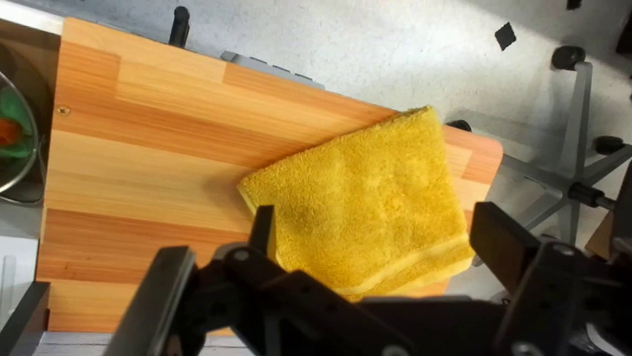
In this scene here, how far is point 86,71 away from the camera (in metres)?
0.246

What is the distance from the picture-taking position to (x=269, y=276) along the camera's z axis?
0.326 feet

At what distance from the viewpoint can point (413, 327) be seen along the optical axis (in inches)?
3.38

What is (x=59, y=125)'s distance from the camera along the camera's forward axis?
25.2 centimetres

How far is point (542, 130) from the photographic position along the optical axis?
1.094 metres

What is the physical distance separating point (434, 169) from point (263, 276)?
0.855 feet

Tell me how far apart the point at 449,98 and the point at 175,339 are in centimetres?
100.8

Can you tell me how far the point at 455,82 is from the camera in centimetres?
96.7

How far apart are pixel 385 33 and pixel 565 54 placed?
526 millimetres

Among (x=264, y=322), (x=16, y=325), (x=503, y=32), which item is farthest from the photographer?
(x=503, y=32)

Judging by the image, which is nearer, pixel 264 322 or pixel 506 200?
pixel 264 322

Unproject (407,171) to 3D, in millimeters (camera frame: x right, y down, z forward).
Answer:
(83, -6, 325)

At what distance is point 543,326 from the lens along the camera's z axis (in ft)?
0.252

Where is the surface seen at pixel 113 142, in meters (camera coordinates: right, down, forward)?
(-0.147, -0.026, 0.265)

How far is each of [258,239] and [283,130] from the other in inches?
7.19

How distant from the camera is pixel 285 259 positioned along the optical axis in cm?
32.5

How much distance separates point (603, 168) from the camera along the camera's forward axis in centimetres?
100.4

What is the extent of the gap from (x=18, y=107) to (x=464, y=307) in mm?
347

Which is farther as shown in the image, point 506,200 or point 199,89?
point 506,200

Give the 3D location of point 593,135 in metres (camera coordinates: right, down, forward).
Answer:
(0.891, -0.136, 1.160)

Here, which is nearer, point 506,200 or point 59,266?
point 59,266

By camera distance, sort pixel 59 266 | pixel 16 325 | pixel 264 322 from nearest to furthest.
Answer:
1. pixel 264 322
2. pixel 16 325
3. pixel 59 266

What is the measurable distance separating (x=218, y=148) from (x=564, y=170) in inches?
40.14
